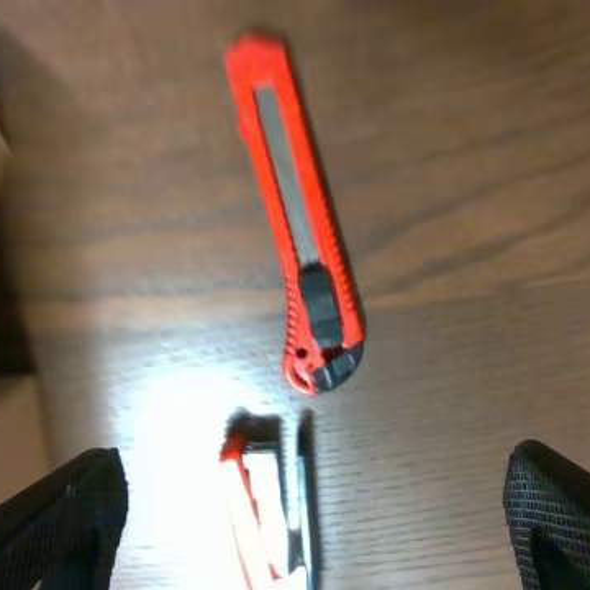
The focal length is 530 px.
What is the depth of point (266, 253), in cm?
23.0
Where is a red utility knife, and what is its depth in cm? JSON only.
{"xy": [323, 317], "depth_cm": 22.4}
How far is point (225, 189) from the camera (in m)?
0.223
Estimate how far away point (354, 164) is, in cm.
22.1
